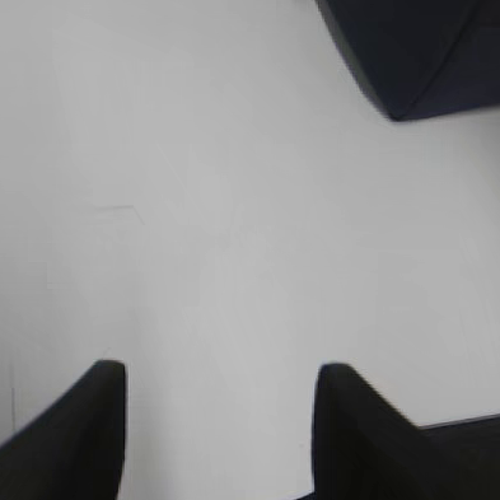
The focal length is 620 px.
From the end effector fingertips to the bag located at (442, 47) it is 35.3 cm.
